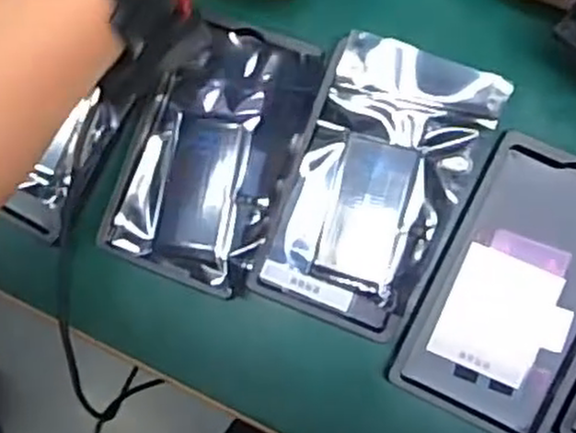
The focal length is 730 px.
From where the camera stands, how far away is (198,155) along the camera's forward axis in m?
0.448

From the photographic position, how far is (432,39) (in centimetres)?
44.7

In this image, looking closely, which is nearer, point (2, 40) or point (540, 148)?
point (2, 40)

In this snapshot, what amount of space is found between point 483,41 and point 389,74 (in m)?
0.088

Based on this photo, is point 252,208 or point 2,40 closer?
point 2,40

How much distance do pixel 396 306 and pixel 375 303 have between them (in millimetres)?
12

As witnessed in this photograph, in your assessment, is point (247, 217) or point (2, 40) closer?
point (2, 40)

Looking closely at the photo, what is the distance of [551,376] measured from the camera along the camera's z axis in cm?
41.8

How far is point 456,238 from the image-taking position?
428mm

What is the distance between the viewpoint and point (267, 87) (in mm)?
436

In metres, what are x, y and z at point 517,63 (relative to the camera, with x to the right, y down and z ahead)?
(0.133, -0.089, 0.439)

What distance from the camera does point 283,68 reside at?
1.416 feet

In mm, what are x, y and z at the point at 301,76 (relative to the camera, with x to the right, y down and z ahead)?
(8, -81, 429)

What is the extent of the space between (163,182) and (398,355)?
0.175 meters

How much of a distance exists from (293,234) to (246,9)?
0.449ft

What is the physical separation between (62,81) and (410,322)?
23.4cm

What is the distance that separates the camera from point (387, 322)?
16.86 inches

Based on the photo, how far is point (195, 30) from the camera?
0.407m

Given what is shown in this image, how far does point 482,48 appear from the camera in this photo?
44.3 cm

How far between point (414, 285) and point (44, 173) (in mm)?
235

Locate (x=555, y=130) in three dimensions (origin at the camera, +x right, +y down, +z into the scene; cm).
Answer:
(15.5, -5.0, 43.9)
